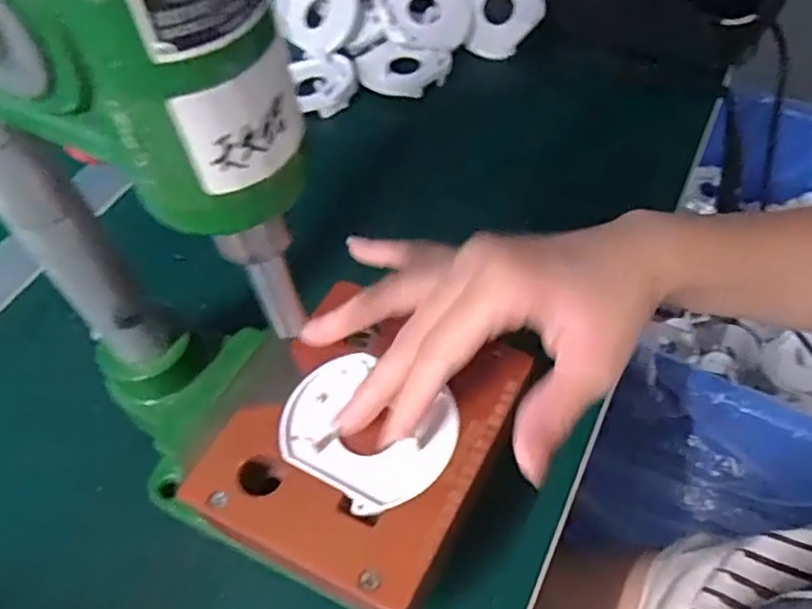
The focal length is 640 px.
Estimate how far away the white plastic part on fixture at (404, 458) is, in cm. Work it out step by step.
Edges: (305, 376), (439, 477)
Real span ≈ 6.9 cm
Apparent span = √((439 − 305)² + (477 − 376)²) = 168 px
Depth = focal length × real span ÷ apparent span = 640 × 6.9 ÷ 168 = 26.3 cm
